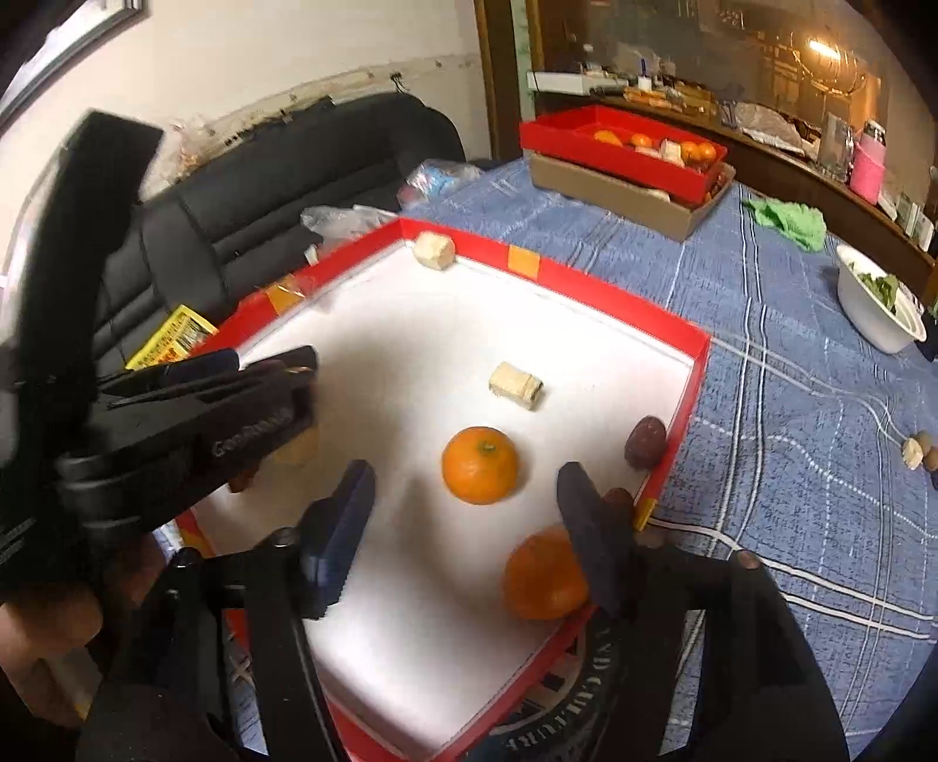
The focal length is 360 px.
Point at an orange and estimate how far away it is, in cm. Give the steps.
Location: (479, 465)
Opposite edges: (441, 465), (520, 465)
Size in pixels = 520 - 441 = 79 px
Physical size ≈ 3.2 cm
Depth = focal length × physical size / size in pixels = 360 × 3.2 / 79 = 14.6 cm
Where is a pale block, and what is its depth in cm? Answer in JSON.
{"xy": [516, 384], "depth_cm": 16.9}
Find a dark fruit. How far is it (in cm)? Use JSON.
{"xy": [645, 441], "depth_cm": 15.0}
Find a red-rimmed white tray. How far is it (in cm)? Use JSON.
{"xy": [598, 299], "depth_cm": 21.7}
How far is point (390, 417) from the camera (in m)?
0.185
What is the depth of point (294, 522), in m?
0.149
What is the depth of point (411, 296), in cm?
25.1
